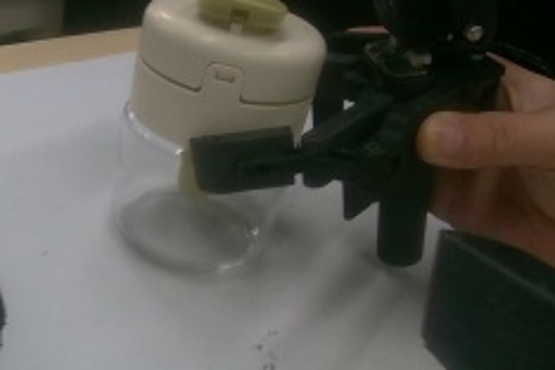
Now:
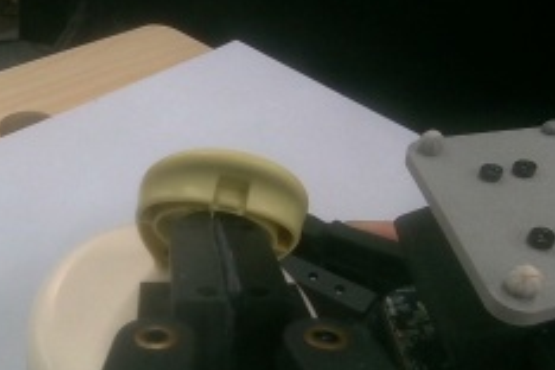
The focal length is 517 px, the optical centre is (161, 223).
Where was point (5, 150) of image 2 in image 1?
[81, 68]
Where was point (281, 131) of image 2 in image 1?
hidden
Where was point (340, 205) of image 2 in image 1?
hidden
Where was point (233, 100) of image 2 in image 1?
hidden
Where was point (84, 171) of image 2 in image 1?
hidden
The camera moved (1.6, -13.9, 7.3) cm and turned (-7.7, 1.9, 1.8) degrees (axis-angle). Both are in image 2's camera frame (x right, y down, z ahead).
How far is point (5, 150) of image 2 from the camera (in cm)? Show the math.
Match in image 1: (81, 68)
Lens distortion: small
Corrected for the turn = (81, 68) rotated by (7.7, -1.9, -1.8) degrees = (52, -10)
Shift in y = -10 - 150 = -160 px
Pixels from centre = -10 - 223 = -233 px
Depth = (focal length × move down - pixels from centre × move ahead) / shift = (517 × (-13.9) - (-233) × 7.3) / (-160) = (-7186.3 - (-1700.9)) / (-160) = -5485.4 / (-160) = 34.3 cm
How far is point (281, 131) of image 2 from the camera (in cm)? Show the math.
Match in image 1: hidden, so can't triangulate
Depth by eye ≈ 41.7 cm
